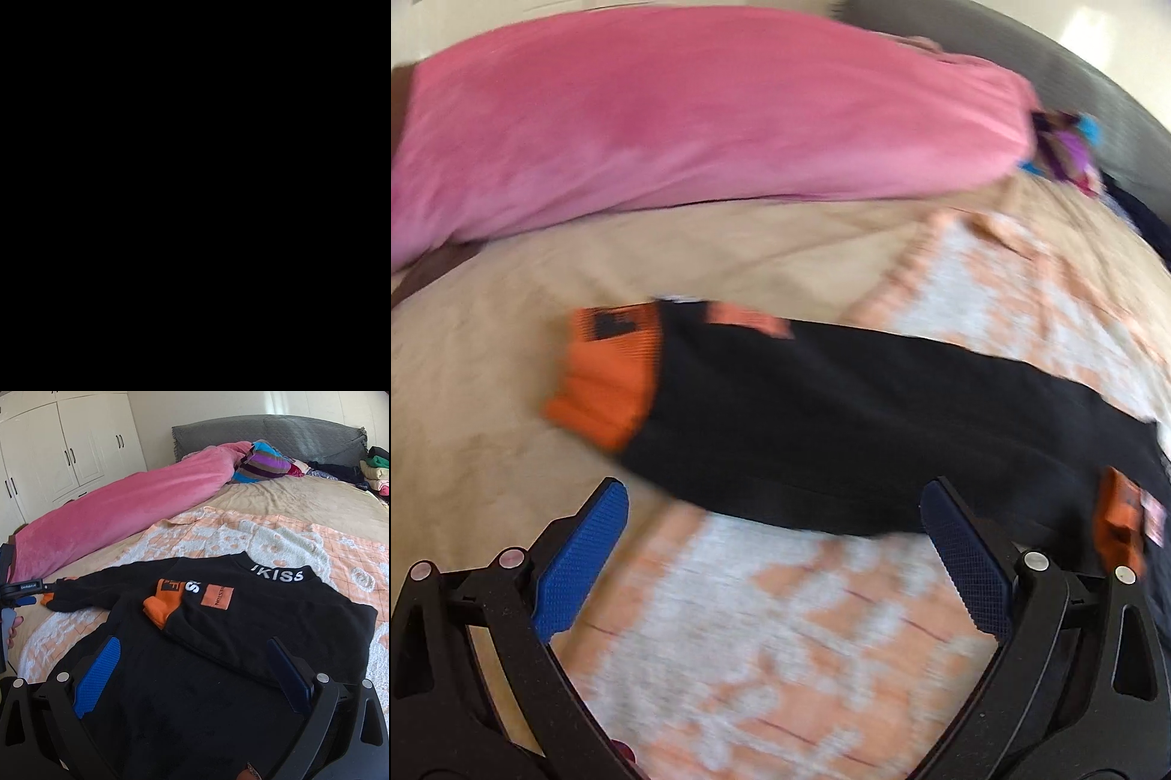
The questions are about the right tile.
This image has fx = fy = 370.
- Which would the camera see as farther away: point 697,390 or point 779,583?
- Point 697,390.
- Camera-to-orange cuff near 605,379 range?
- About 170 mm.
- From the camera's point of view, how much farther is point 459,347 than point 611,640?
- About 62 mm.
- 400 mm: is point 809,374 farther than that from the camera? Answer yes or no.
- No.
